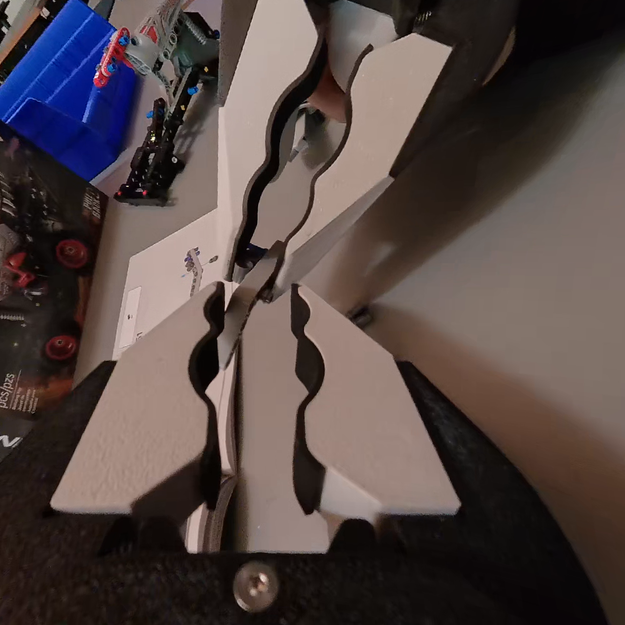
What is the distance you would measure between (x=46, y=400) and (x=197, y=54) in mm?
333

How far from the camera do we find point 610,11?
6.76 inches

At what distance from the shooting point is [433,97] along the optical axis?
5.19 inches

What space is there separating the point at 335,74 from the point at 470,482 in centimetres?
16.0

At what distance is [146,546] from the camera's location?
0.175ft

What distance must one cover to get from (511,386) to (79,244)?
1.221 feet

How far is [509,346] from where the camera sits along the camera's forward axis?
0.510 ft

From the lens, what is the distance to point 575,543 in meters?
0.124

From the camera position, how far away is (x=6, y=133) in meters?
0.315

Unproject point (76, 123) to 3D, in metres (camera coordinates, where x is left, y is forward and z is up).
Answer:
(0.258, 0.383, 0.204)

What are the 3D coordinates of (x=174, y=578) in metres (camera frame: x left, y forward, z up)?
(0.019, 0.047, -0.036)

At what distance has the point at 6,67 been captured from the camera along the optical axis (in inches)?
101.48

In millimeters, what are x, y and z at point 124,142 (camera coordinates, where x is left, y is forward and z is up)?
(237, 448, 211)

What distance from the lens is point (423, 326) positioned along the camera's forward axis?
0.174 metres

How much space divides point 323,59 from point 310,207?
0.172ft

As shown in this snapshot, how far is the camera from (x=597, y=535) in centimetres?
12.3
